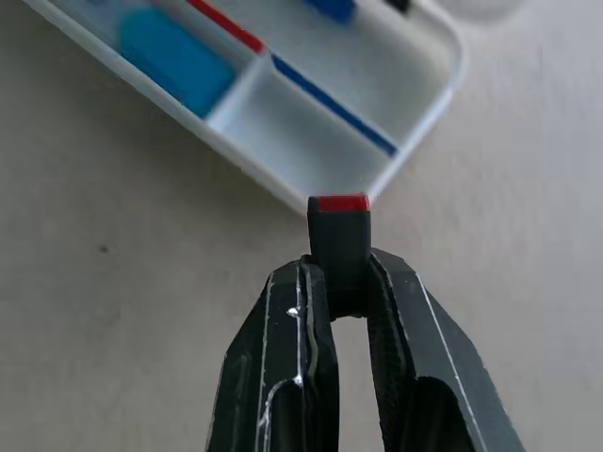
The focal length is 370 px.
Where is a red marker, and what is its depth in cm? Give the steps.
Pixel: (338, 236)
Endpoints: (338, 196), (342, 316)
Span in the image = sqrt((342 - 338)**2 + (316 - 196)**2) = 120 px
Real span ~ 2.9 cm
Depth = focal length * real span / span in the image = 370 * 2.9 / 120 = 8.9 cm
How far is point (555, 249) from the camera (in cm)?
15.1
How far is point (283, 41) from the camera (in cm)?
14.9
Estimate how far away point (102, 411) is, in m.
0.141
